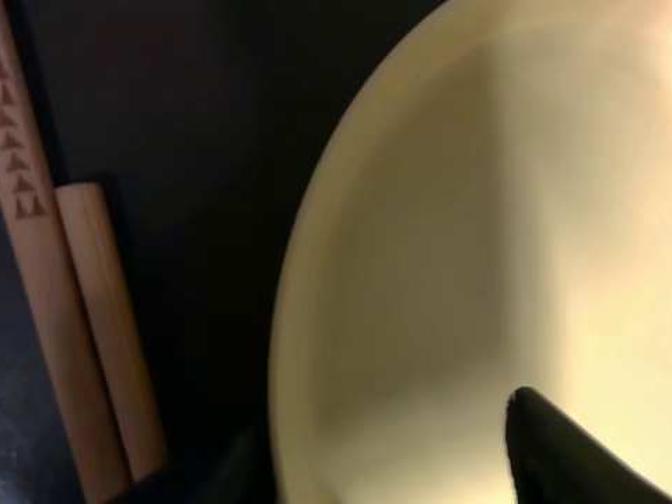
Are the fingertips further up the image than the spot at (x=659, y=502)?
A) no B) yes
B
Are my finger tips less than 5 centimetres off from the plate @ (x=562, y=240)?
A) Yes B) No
B
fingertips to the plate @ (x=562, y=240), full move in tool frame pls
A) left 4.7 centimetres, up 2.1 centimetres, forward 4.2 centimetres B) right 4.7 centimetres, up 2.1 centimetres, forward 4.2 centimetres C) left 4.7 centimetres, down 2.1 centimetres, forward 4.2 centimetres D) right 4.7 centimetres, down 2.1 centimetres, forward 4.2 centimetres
B
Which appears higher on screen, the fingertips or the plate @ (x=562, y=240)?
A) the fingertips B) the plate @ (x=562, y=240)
B
